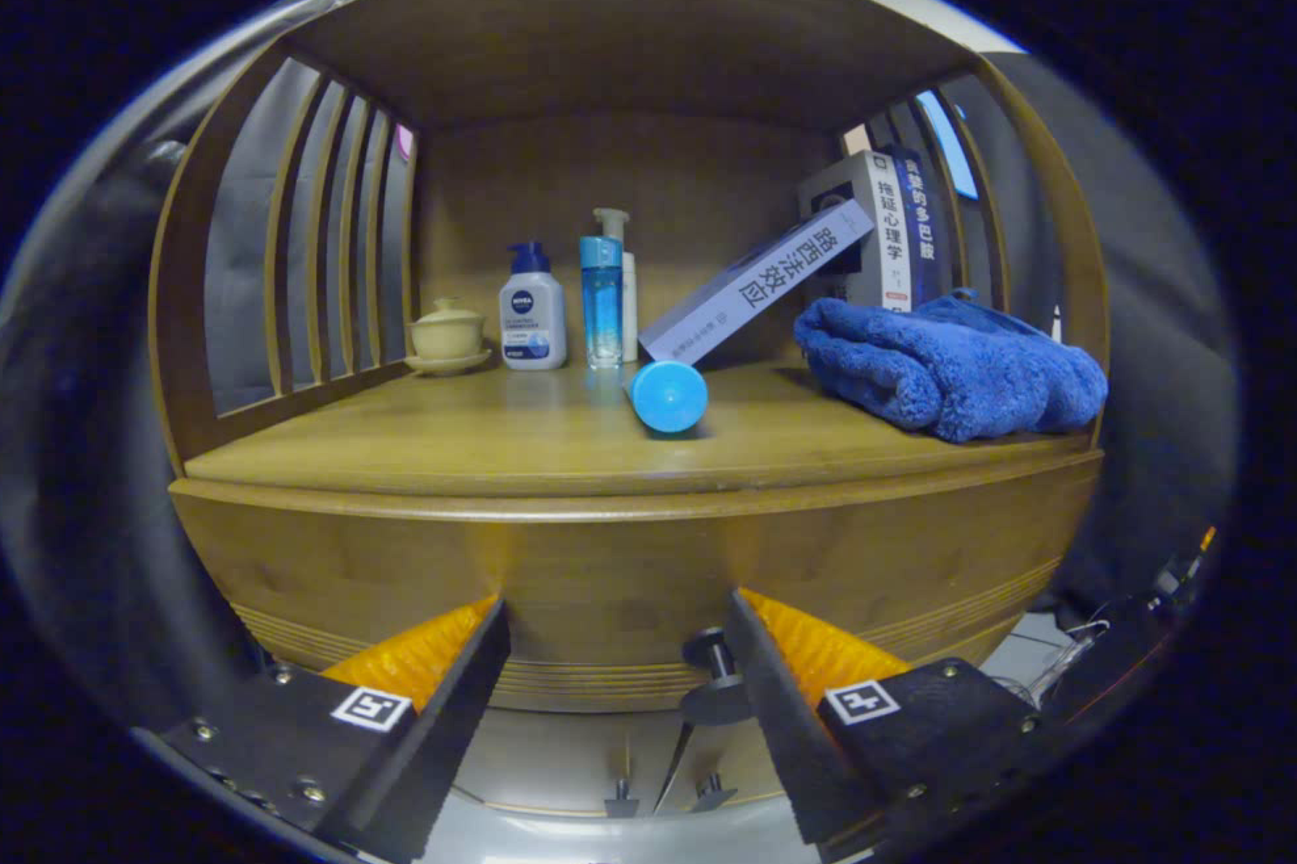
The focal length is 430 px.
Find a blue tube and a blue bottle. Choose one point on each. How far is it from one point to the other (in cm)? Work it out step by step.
Blue tube: pixel (667, 397), depth: about 17.6 cm
Blue bottle: pixel (603, 297), depth: about 38.9 cm
Gap across the image: about 14.0 cm
Depth gap = 38.9 - 17.6 = 21.3 cm
Total distance = sqrt(gap across the image^2 + depth gap^2) = sqrt(14.0^2 + 21.3^2) = 25.5 cm
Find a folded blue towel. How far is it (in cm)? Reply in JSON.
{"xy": [947, 369], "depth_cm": 14.6}
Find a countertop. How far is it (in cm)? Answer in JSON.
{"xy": [508, 441], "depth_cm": 17.8}
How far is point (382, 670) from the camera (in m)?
0.082
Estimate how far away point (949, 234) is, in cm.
25.1
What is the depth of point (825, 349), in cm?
24.6
